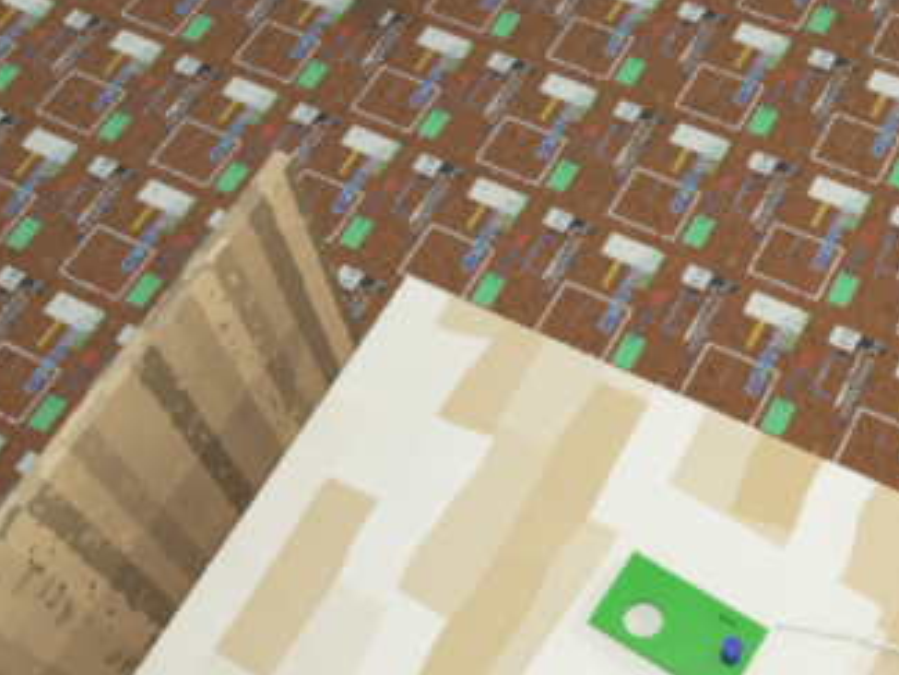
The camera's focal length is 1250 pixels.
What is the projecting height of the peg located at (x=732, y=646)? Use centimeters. Approximately 2.9 cm.
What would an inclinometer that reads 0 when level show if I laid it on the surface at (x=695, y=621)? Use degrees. Approximately 0 degrees.
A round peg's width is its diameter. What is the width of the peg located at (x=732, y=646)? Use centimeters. Approximately 1.8 cm.
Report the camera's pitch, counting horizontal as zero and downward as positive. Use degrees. Approximately 59 degrees.
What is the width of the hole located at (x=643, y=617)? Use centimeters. Approximately 3.4 cm.
